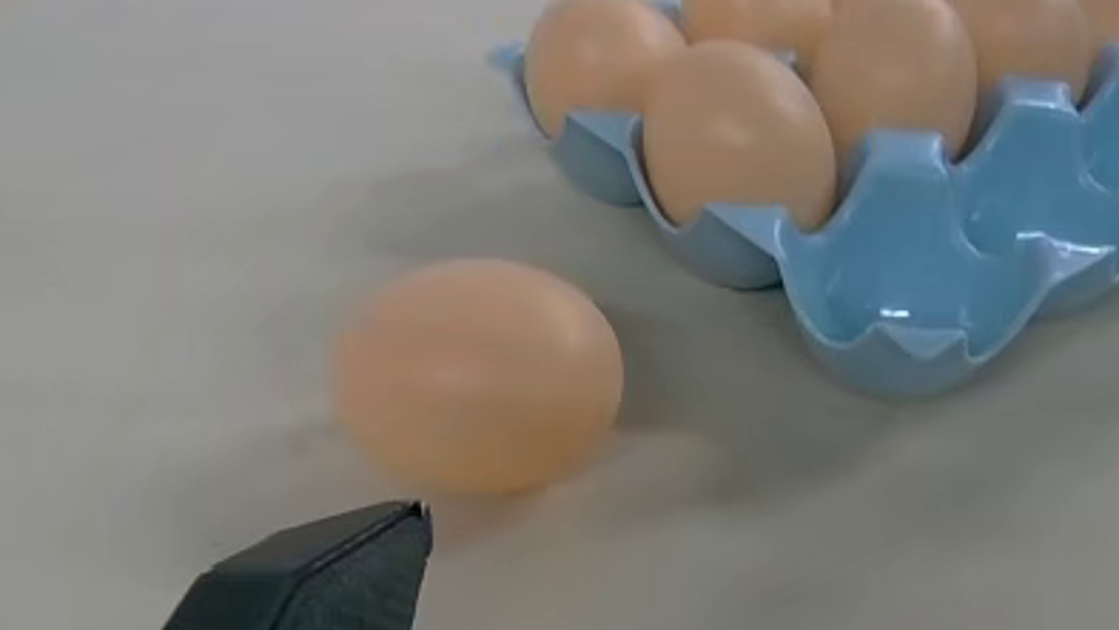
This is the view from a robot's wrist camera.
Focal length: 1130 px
The depth of the egg seen at 479,372 is 17.7cm.
The physical width of the egg seen at 479,372 comes out to 4.7cm.
